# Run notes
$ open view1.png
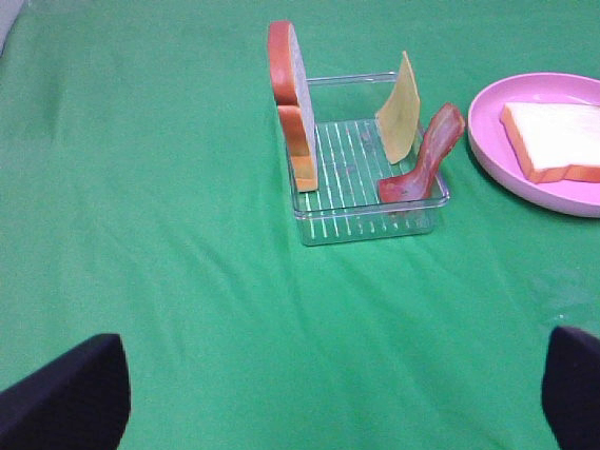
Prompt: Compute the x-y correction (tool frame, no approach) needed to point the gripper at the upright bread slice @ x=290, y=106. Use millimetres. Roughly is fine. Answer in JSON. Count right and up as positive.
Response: {"right_mm": -32, "up_mm": 15}

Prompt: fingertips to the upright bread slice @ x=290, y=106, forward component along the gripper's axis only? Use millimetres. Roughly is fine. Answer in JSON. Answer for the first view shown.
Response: {"value_mm": 341}

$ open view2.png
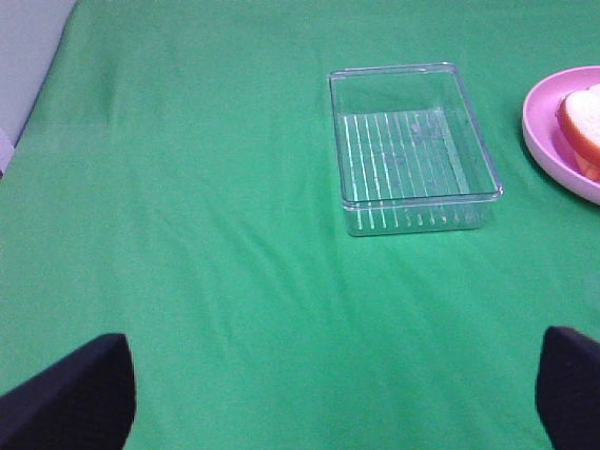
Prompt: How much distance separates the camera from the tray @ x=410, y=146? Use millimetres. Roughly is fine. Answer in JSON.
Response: {"value_mm": 535}

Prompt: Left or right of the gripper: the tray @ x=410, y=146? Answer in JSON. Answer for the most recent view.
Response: {"value": "right"}

